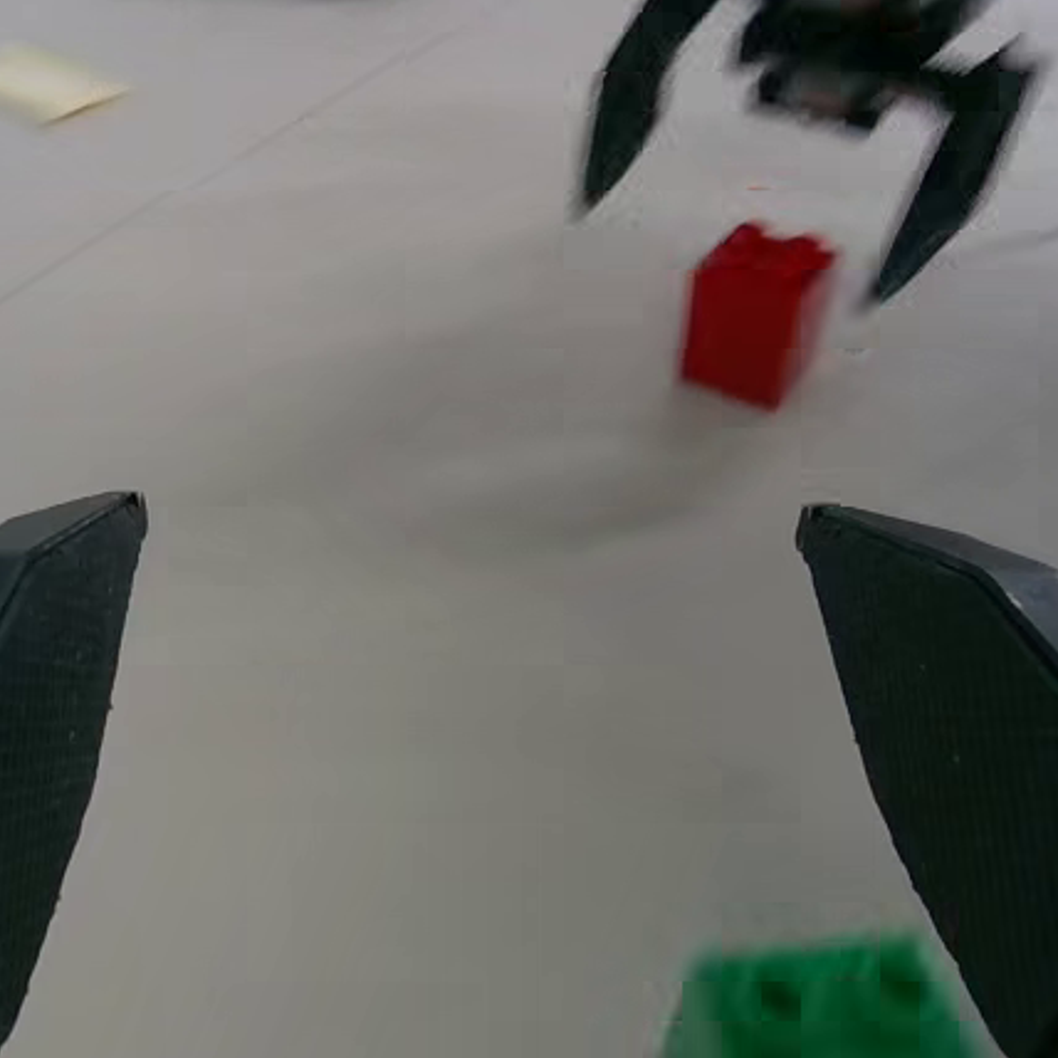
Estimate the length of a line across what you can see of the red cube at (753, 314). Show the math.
True span: about 4.7 cm
Endpoints: (736, 396), (771, 237)
Apparent span = sqrt((771 - 736)^2 + (396 - 237)^2) = 163 px
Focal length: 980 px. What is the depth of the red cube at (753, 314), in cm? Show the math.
Distance = focal length * true span / apparent span = 980 * 4.7 / 163 = 28.3 cm
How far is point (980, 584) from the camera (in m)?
0.073
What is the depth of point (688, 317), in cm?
29.2
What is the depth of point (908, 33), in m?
0.255
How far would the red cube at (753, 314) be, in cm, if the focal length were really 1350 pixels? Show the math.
Distance = focal length * true span / apparent span = 1350 * 4.7 / 163 = 38.9 cm
